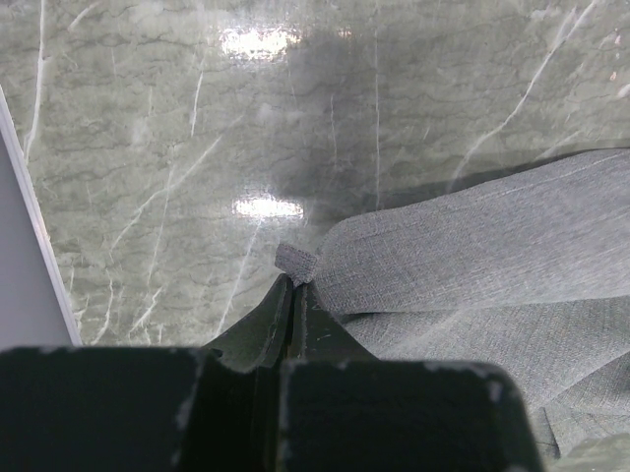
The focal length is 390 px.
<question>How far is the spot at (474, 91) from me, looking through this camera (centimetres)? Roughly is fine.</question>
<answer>Somewhere near 19 cm.</answer>
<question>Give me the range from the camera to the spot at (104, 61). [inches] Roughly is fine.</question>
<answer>7 in from the camera.</answer>
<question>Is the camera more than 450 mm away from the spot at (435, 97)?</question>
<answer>no</answer>
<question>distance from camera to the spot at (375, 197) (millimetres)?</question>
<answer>Approximately 213 mm.</answer>
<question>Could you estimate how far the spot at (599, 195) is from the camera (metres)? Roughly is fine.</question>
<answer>About 0.20 m from the camera.</answer>
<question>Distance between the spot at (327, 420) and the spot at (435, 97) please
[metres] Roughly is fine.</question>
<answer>Best guess: 0.19 m.</answer>
